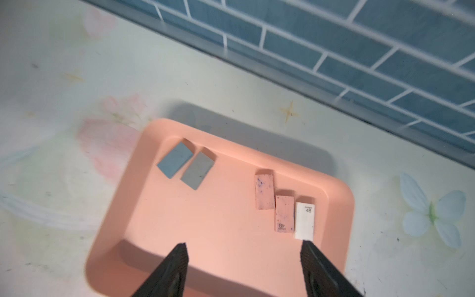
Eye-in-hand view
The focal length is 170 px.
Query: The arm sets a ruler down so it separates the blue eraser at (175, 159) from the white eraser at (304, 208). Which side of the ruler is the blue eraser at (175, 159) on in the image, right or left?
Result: left
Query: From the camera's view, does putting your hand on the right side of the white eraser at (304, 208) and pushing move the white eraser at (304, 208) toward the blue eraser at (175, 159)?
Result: yes
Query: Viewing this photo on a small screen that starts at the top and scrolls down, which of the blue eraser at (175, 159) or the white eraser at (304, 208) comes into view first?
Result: the blue eraser
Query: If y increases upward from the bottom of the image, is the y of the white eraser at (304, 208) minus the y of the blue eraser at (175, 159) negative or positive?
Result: negative
